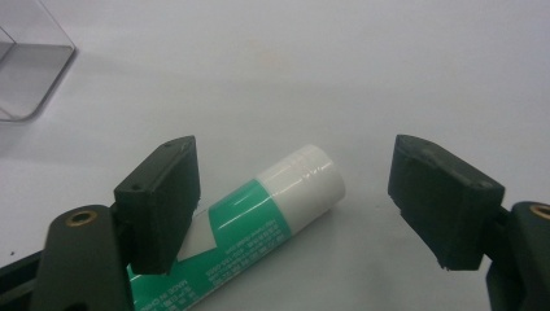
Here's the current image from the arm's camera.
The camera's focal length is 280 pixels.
what depth is the glue stick at pixel (267, 210) at
Measure in cm. No need to be exact. Number only.
=> 10
Compared to 4 centimetres, is the white cap at pixel (302, 182) wider? Answer yes or no.
=> no
The white cap at pixel (302, 182) is how far from the camera, in cm? No need to be exact. Number only.
=> 10
